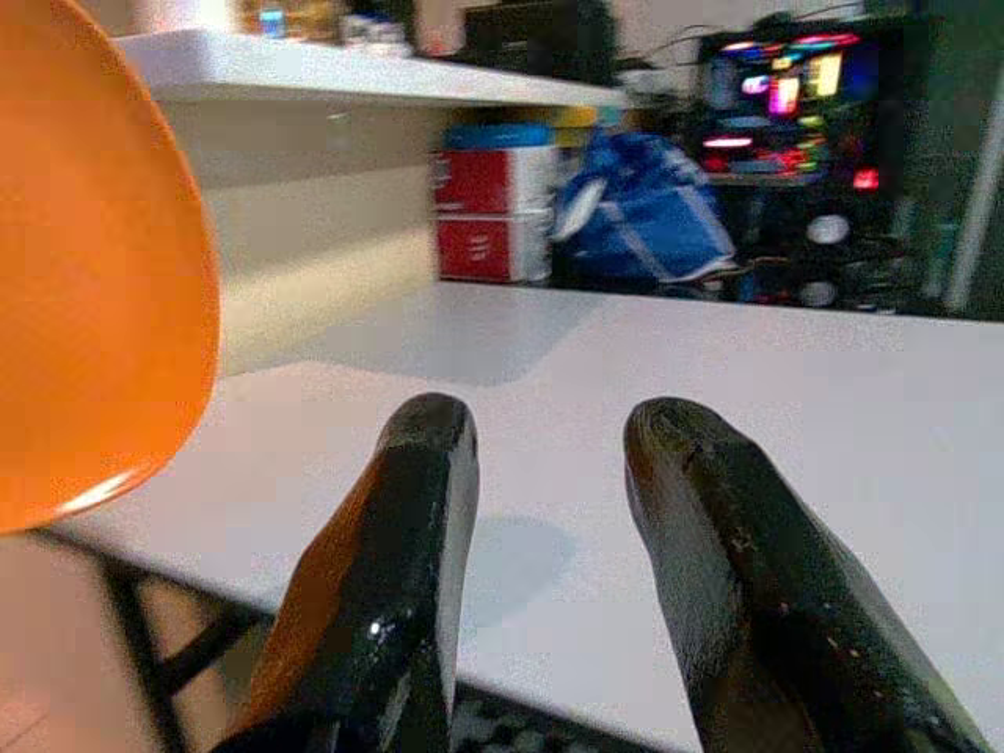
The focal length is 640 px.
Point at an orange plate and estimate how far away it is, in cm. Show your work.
Position in the image: (110, 297)
Endpoints: (109, 41), (109, 498)
Span in the image = 498 - 41 = 457 px
Real span: about 16.9 cm
Distance from the camera = focal length * real span / span in the image = 640 * 16.9 / 457 = 23.7 cm
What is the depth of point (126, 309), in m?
0.256
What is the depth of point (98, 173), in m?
0.242
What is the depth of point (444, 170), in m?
0.992
